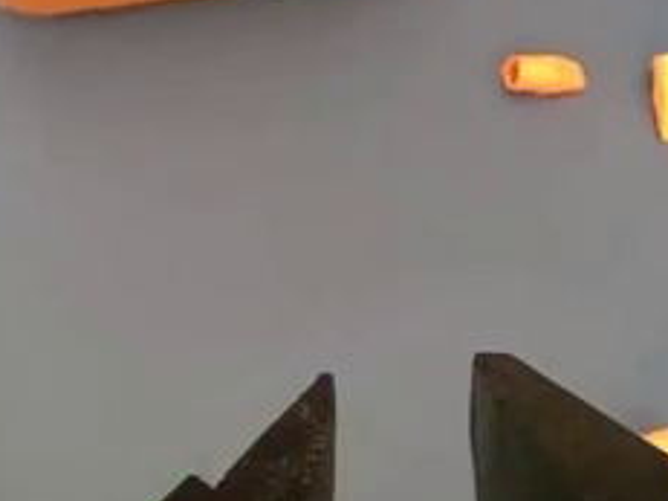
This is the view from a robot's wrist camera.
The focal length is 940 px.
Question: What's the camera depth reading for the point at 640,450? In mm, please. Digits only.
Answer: 81

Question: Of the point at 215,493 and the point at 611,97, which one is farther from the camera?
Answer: point at 611,97

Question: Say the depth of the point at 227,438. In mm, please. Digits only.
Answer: 252

